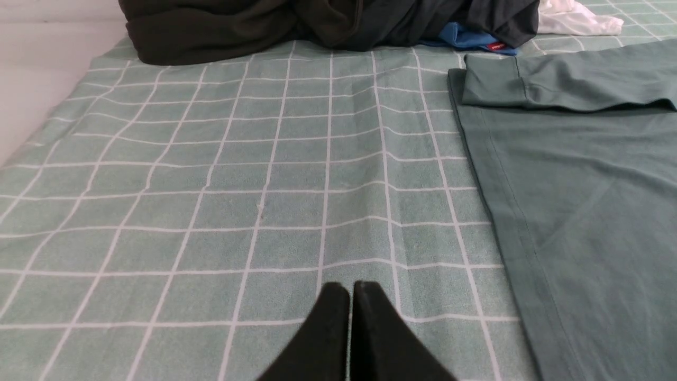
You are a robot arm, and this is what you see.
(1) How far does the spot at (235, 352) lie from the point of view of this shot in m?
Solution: 0.259 m
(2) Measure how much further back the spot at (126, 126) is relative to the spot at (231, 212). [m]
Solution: 0.103 m
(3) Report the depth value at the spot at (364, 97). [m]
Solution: 0.474 m
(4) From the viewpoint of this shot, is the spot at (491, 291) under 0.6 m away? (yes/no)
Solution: Yes
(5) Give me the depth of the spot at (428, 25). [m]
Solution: 0.550 m
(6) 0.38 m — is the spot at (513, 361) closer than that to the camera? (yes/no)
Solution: Yes
